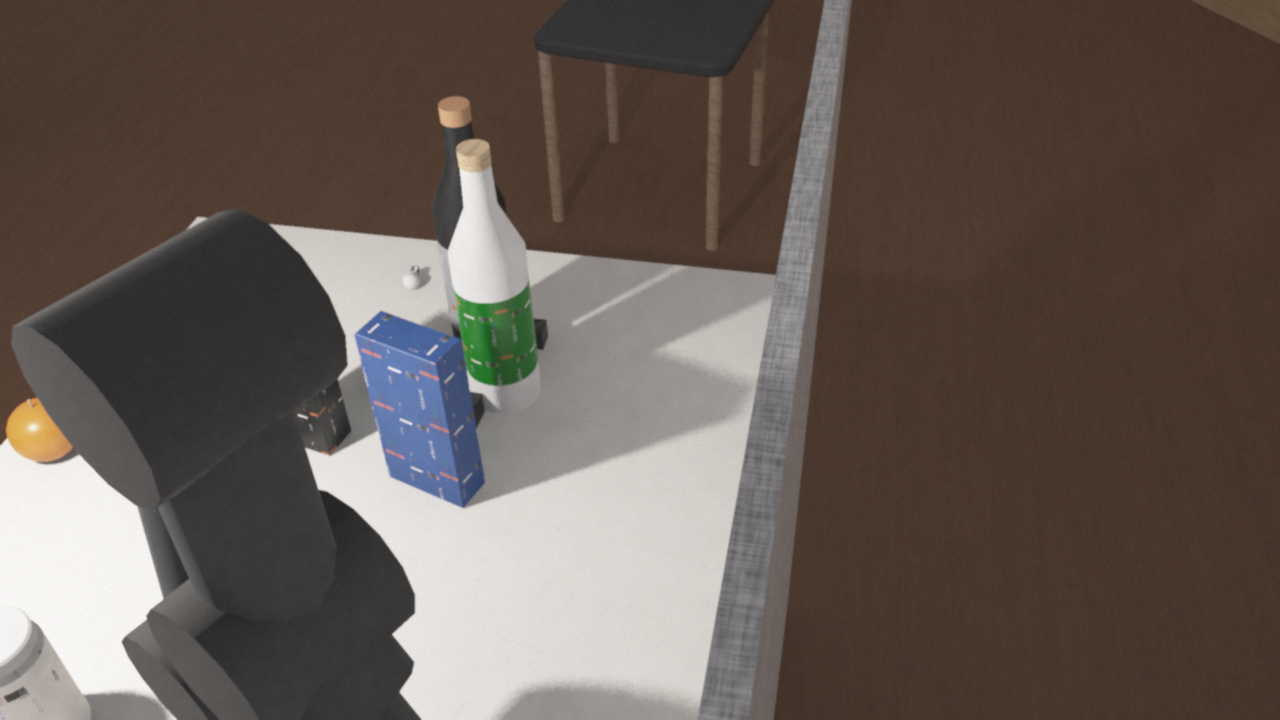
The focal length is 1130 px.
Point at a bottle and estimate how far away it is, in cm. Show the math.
Position in the image: (492, 291)
Opposite edges: (452, 282), (527, 270)
Size in the image = sqrt((527 - 452)^2 + (282 - 270)^2) = 76 px
True size ≈ 7.4 cm
Distance = focal length * true size / size in the image = 1130 * 7.4 / 76 = 110.0 cm
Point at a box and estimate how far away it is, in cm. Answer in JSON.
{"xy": [422, 406], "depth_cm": 102.7}
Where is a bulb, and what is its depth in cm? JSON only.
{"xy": [412, 278], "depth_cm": 135.4}
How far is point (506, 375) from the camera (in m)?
1.166
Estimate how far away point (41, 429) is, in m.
1.125
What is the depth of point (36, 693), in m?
0.860
